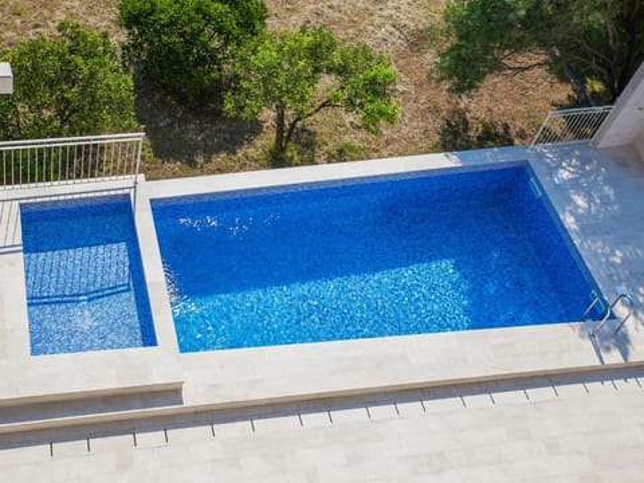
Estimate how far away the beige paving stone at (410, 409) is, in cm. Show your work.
Opposite edges: (397, 410), (423, 406)
True size ≈ 31.3 cm
Size in the image = √((423 - 397)² + (410 - 406)²) = 26 px
Focal length ≈ 860 px
Distance = focal length · true size / size in the image = 860 · 31.3 / 26 = 1035.3 cm
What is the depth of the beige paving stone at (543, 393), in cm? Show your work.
Opposite edges: (527, 395), (555, 392)
True size ≈ 36.1 cm
Size in the image = √((555 - 527)² + (395 - 392)²) = 28 px
Distance = focal length · true size / size in the image = 860 · 36.1 / 28 = 1108.8 cm
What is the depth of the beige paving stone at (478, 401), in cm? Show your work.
Opposite edges: (464, 402), (494, 399)
True size ≈ 36.9 cm
Size in the image = √((494 - 464)² + (402 - 399)²) = 30 px
Distance = focal length · true size / size in the image = 860 · 36.9 / 30 = 1057.8 cm
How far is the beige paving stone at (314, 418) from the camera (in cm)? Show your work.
Opposite edges: (302, 425), (333, 421)
True size ≈ 36.6 cm
Size in the image = √((333 - 302)² + (425 - 421)²) = 31 px
Distance = focal length · true size / size in the image = 860 · 36.6 / 31 = 1015.4 cm
